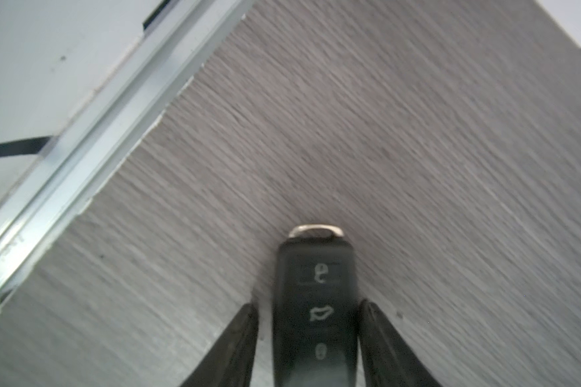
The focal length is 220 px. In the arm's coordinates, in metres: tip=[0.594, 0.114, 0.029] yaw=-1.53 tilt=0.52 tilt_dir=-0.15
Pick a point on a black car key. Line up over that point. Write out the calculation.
Black car key: pixel (316, 280)
Spot straight below the gripper: (304, 317)
Offset right in the picture ≈ 0.003 m
Offset up in the picture ≈ 0.019 m
Picture right, in the arm's axes = (cos(yaw), sin(yaw)) = (cos(-1.53), sin(-1.53)) = (0.041, -0.999)
Picture up, in the arm's axes = (-sin(yaw), cos(yaw)) = (0.999, 0.041)
Move = offset right × picture right + offset up × picture up = 0.003 × (0.041, -0.999) + 0.019 × (0.999, 0.041) = (0.019, -0.002) m
Goal = tip + move = (0.594, 0.114) + (0.019, -0.002) = (0.613, 0.112) m
Length of the move = √(0.019² + (-0.002)²) = 0.019 m
Lined up before the move (within 0.02 m)? 0.019 < 0.02, so yes
